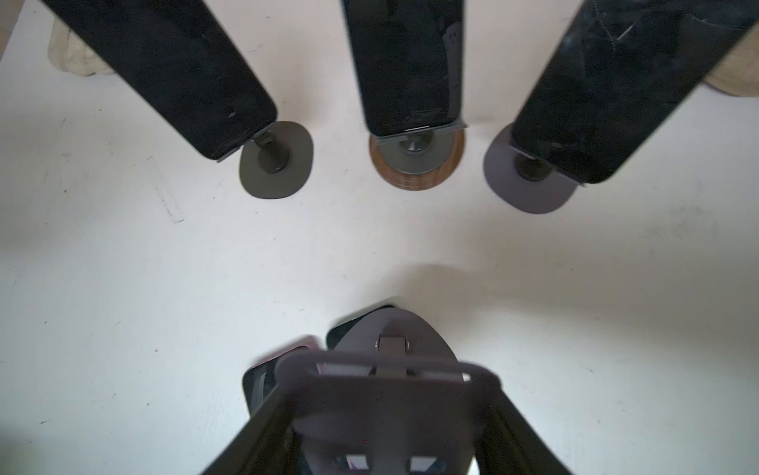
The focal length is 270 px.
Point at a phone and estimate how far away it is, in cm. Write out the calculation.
Position in the image: (407, 35)
Endpoints: (355, 68), (461, 68)
Size in the image = 461 - 355 = 106 px
Real size ≈ 6.9 cm
Depth = focal length × real size / size in the image = 270 × 6.9 / 106 = 17.6 cm
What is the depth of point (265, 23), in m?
0.334
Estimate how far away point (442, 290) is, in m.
0.238
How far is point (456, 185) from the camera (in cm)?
25.6
